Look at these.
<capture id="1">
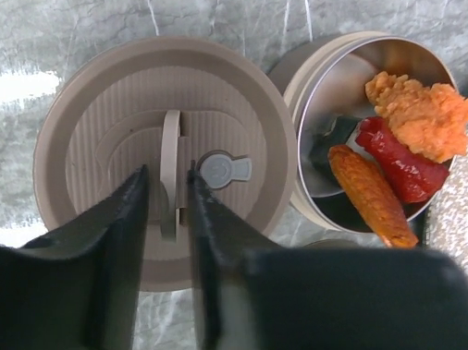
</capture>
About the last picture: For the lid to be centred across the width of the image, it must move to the right.
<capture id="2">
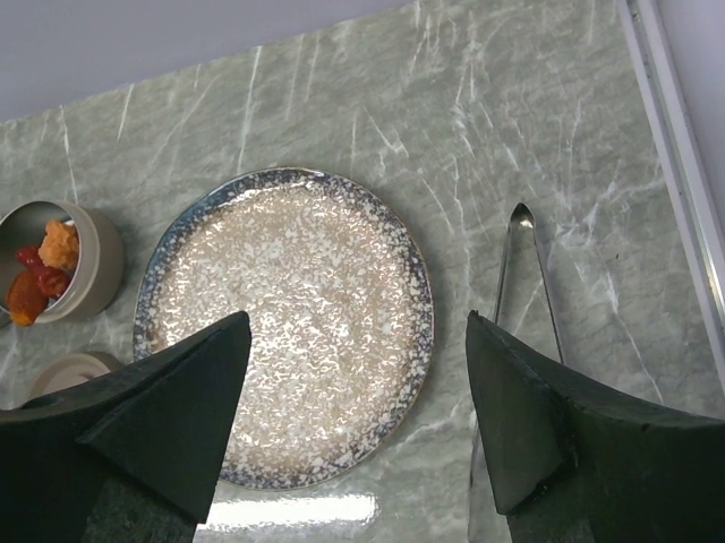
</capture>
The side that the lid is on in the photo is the left.
